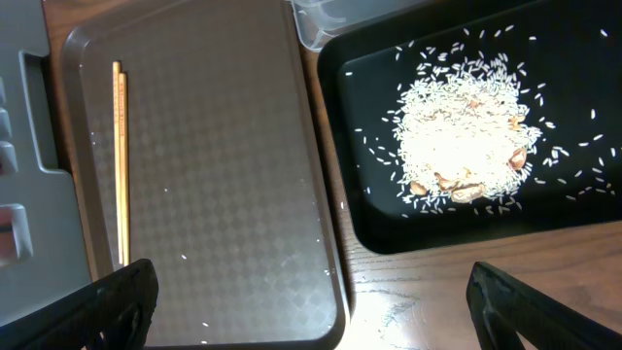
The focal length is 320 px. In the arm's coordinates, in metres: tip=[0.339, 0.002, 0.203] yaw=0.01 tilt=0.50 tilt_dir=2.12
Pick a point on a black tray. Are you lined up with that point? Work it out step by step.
Black tray: pixel (360, 208)
Where the gripper would land: (369, 209)
Gap right in the image: about -0.008 m
Gap up in the image: about 0.001 m
Image right, in the arm's axes = (cos(yaw), sin(yaw)) = (cos(0.01), sin(0.01)) = (1.000, 0.010)
Image up, in the arm's axes = (-sin(yaw), cos(yaw)) = (-0.010, 1.000)
Move = gap right * image right + gap up * image up = -0.008 * (1.000, 0.010) + 0.001 * (-0.010, 1.000) = (-0.008, 0.001) m
Goal = tip + move = (0.339, 0.002) + (-0.008, 0.001) = (0.331, 0.003) m
Distance to move = sqrt((-0.008)^2 + 0.001^2) = 0.008 m
Lined up (within 0.02 m)? 0.008 < 0.02, so yes
